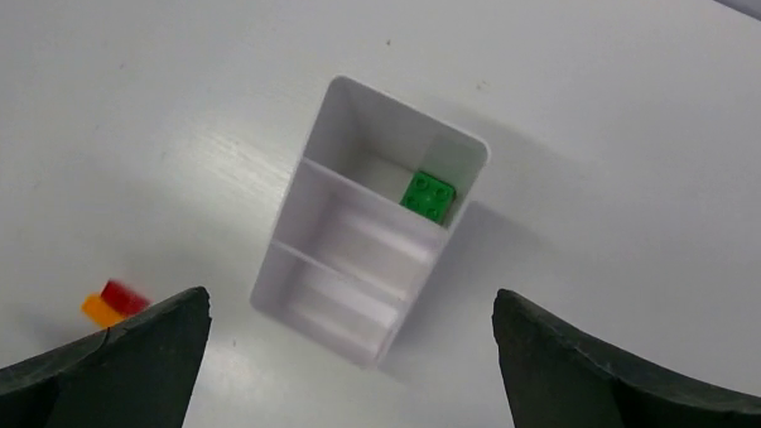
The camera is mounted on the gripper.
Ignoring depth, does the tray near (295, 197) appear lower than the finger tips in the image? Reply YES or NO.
NO.
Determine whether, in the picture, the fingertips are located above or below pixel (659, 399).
The fingertips appear above pixel (659, 399) in the picture.
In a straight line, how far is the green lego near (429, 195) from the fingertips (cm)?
22.6 cm from the fingertips.
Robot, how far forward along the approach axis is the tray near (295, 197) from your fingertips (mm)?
Still 131 mm.
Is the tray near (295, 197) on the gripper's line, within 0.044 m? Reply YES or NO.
NO
